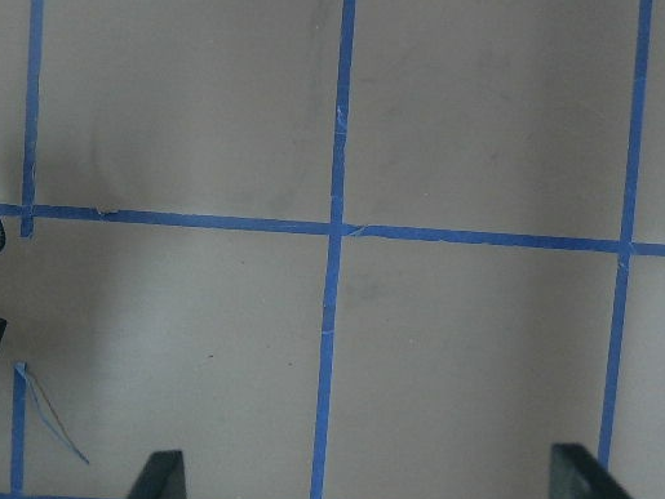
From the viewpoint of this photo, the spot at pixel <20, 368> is 0.483 metres away.
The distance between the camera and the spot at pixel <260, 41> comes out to 0.473 metres.
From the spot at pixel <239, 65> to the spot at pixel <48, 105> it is 0.154 metres.
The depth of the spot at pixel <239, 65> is 0.474 metres.
